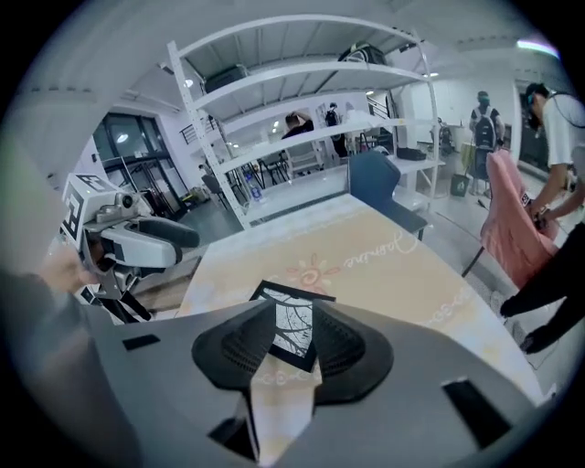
camera range to the chair at column 376, row 187 (centimetres):
88.4
the surface at column 262, row 108 camera range (centimetres):
102.3
far object the surface at column 409, row 151 vs the surface at column 309, row 118:
surface at column 309, row 118
the surface at column 322, row 192 depth (centimetres):
95.4
